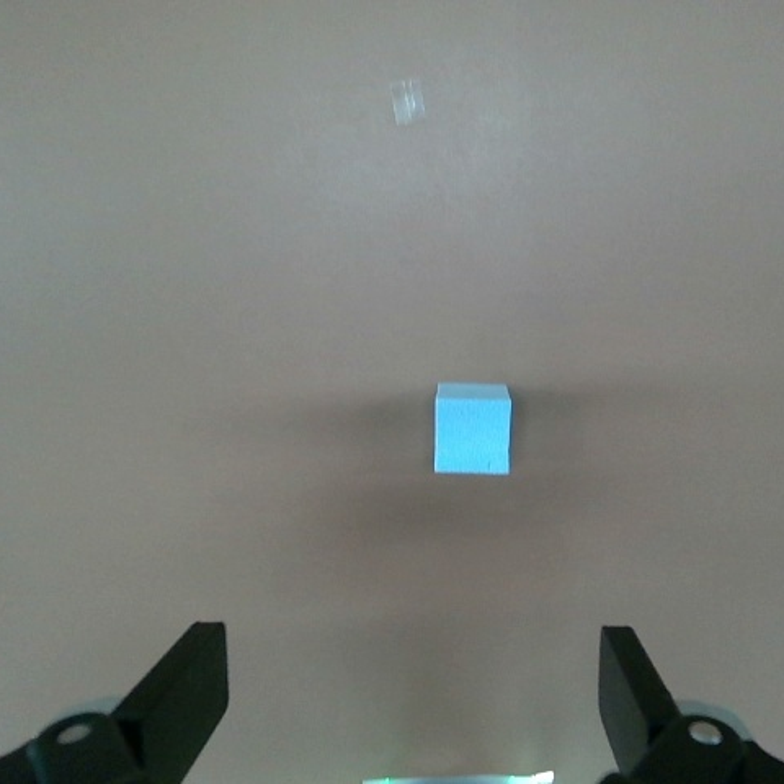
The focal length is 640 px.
Q1. How far is the small light sky-blue matte cube located at (474,412) in front of your fingers, counting only the gripper's forward direction?
A1. I'd say 337 millimetres.

Q2. What translation, sideways and vertical only, points the jaws at the small light sky-blue matte cube located at (474,412)?
A2. Correction is 24 millimetres right and 22 millimetres up.

